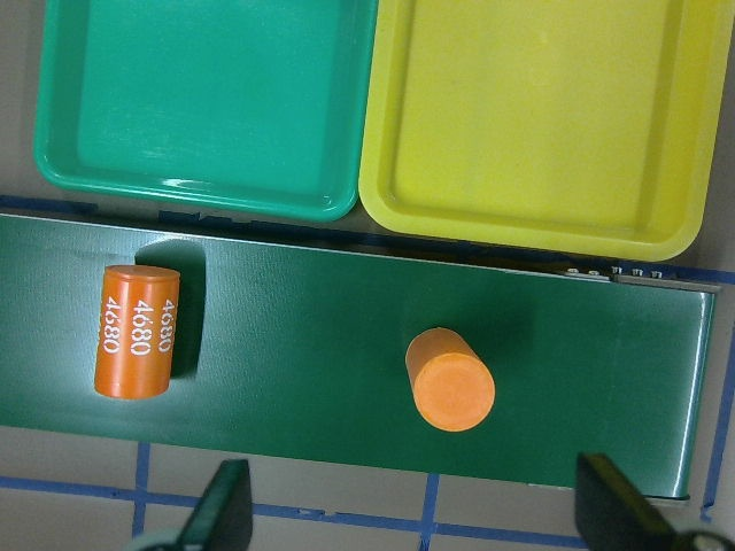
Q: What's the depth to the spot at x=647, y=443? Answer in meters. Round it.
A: Roughly 0.38 m from the viewpoint.
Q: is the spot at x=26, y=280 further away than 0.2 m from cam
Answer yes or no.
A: Yes
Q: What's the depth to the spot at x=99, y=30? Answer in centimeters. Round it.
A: Around 42 cm.
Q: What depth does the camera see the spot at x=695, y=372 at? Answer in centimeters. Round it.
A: Estimated at 38 cm.
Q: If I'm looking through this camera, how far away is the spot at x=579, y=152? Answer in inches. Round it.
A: The depth is 17 in.
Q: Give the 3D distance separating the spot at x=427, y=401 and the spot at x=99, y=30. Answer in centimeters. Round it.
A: 38 cm or so.
